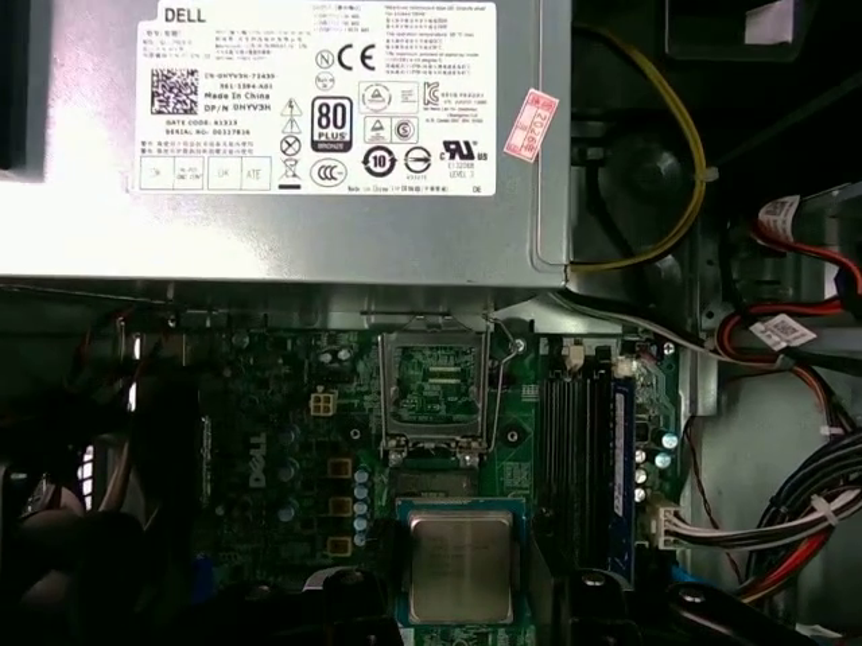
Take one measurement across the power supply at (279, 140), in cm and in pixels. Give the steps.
True span ≈ 11.2 cm
Edges: (48, 137), (570, 144)
Span in the image = √((570 − 48)² + (144 − 137)²) = 522 px
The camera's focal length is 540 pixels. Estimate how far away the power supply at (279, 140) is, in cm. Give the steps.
Depth = focal length × true span / span in the image = 540 × 11.2 / 522 = 11.6 cm
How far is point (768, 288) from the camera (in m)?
0.261
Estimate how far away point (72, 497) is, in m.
0.145
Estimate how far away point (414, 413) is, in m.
0.253
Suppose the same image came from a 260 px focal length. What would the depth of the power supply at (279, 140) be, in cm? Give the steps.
Depth = focal length × true span / span in the image = 260 × 11.2 / 522 = 5.6 cm
